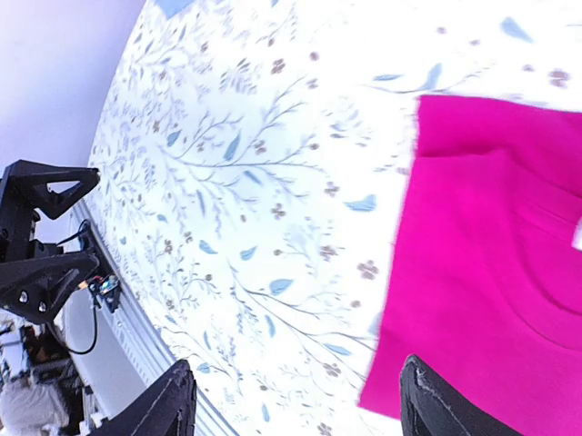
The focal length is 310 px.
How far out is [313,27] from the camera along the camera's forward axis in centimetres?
24.4

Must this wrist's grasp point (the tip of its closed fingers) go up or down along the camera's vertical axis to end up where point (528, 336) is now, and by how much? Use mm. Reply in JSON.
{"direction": "down", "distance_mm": 24}

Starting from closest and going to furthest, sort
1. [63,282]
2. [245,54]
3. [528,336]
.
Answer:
1. [528,336]
2. [63,282]
3. [245,54]

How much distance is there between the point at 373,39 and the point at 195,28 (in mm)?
248

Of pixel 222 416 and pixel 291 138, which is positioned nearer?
pixel 291 138

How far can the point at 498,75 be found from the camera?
0.165m

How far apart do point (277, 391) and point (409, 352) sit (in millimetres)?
157

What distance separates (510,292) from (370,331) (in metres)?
0.111

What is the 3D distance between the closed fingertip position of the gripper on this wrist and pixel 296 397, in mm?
213

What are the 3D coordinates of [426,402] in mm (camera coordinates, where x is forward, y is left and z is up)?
(70, -37, -52)

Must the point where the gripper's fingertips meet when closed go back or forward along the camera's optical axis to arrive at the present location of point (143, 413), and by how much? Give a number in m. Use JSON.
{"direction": "back", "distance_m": 0.033}

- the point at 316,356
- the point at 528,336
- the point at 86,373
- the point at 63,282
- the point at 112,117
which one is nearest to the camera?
the point at 528,336

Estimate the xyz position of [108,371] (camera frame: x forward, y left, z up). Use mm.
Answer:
(550, 411, -348)

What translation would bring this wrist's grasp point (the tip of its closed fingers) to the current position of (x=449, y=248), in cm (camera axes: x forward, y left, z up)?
(8.2, -9.6, 3.2)

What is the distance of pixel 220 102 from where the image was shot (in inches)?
12.22

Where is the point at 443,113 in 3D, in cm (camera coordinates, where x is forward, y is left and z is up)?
(17.7, -9.7, 6.6)

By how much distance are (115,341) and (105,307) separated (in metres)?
0.068

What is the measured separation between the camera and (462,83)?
0.180 meters

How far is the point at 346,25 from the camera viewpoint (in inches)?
8.88

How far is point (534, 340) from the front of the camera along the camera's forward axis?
0.144m

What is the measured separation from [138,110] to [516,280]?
49.6cm

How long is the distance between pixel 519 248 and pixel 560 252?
1.14 inches

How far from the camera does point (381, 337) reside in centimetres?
19.8

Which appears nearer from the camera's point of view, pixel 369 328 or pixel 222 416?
pixel 369 328

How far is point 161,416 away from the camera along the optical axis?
0.067 meters

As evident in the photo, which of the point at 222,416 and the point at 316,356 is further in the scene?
the point at 222,416

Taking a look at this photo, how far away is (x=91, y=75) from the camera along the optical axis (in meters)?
0.478
